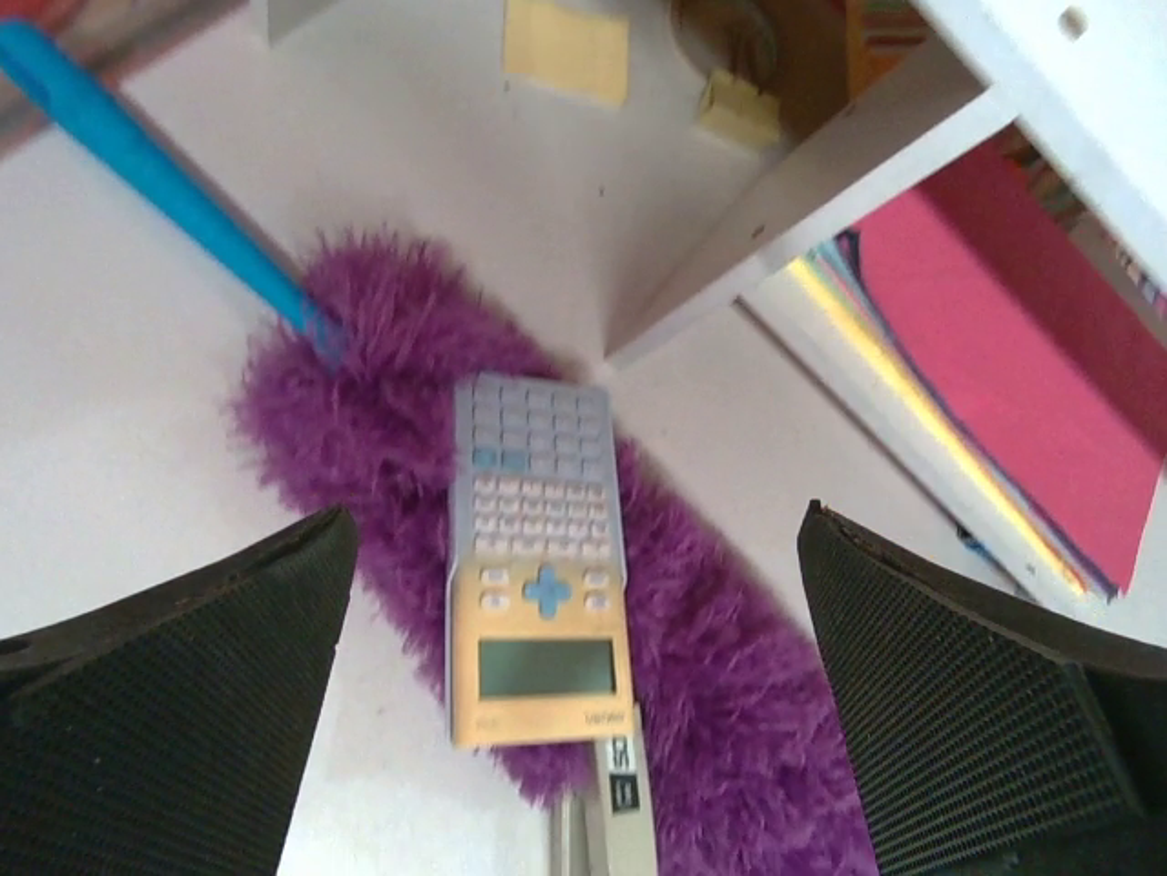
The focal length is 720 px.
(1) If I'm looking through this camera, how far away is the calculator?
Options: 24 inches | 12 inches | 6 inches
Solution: 12 inches
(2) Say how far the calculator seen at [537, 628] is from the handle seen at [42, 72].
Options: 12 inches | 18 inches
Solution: 12 inches
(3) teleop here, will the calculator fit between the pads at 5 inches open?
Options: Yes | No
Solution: Yes
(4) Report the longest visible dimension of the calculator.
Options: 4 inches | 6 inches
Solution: 6 inches
